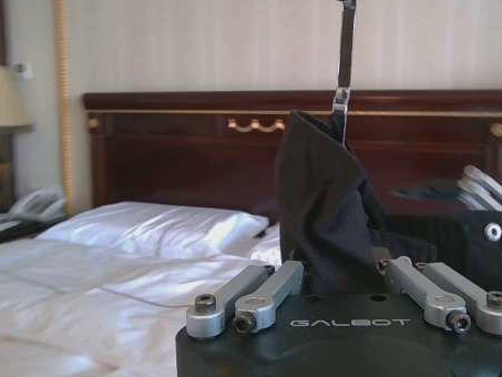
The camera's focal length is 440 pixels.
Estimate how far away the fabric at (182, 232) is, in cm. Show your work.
Actual size ≈ 78.0 cm
Opposite edges: (63, 222), (254, 238)
Apparent size = √((254 − 63)² + (238 − 222)²) = 192 px
Depth = focal length × actual size / apparent size = 440 × 78.0 / 192 = 178.8 cm
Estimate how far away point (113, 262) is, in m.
1.34
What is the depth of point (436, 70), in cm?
168.1
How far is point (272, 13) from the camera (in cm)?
186.1
